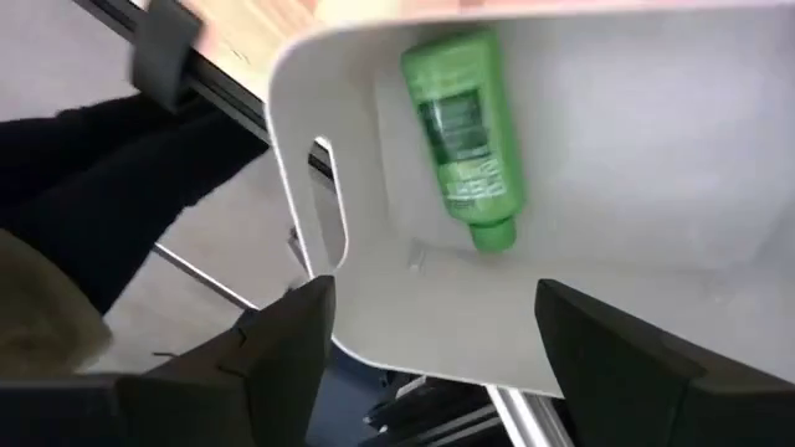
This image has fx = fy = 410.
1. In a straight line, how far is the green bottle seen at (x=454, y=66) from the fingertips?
approximately 9.2 cm
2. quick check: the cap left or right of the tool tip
right
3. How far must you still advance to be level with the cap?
approximately 7.9 cm
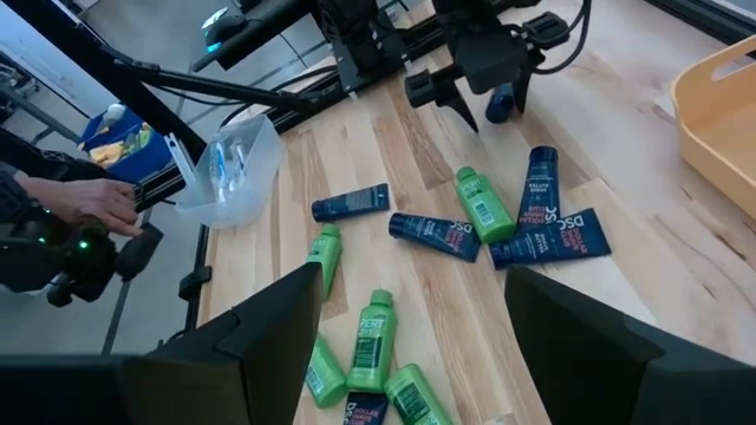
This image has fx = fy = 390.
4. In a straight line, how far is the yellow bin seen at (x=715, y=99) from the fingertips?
approximately 39.8 cm
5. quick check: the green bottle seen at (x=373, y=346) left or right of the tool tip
left
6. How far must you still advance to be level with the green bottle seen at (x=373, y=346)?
approximately 20.6 cm
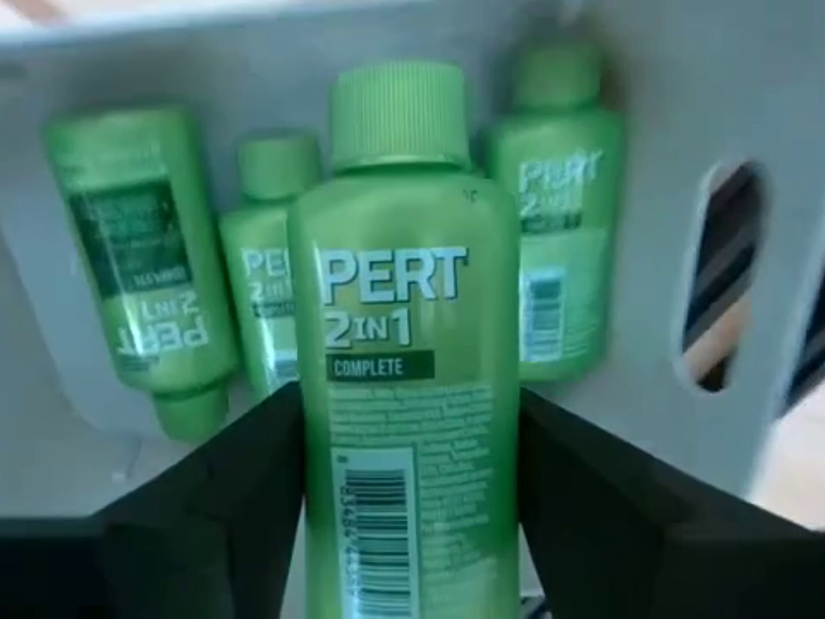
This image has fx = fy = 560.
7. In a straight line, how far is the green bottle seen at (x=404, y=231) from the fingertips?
approximately 4.3 cm
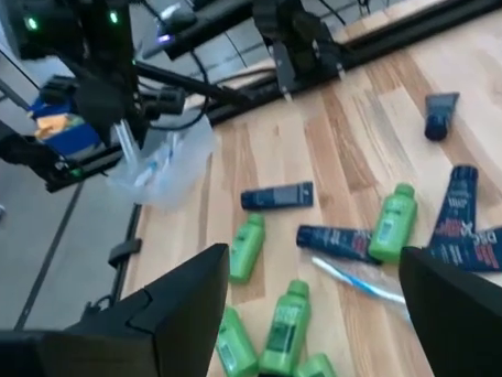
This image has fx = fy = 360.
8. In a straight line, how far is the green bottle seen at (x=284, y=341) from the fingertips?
approximately 28.4 cm
